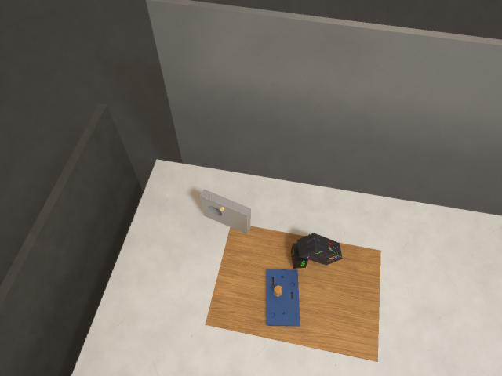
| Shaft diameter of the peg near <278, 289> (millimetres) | 19 |
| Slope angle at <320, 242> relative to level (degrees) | 42 |
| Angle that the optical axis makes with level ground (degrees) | 58 |
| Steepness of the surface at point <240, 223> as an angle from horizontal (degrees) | 90 |
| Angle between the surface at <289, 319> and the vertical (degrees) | 90 |
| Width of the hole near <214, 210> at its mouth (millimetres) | 41 |
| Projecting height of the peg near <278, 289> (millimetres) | 22 |
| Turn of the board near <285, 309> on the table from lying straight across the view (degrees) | 89 |
